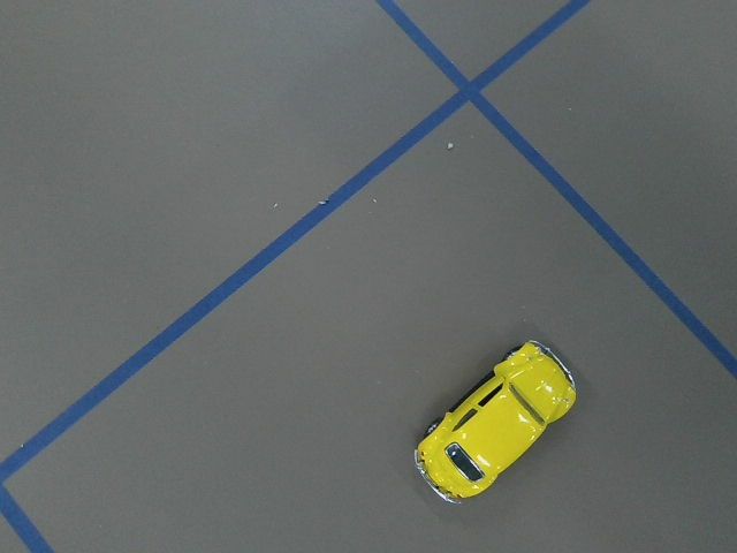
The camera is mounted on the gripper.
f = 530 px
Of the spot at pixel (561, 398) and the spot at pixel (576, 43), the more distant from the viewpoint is the spot at pixel (576, 43).
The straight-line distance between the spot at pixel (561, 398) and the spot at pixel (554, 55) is 24.1 cm.
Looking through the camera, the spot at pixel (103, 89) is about 36.1 cm away.
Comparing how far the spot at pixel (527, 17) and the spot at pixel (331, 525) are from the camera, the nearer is the spot at pixel (331, 525).
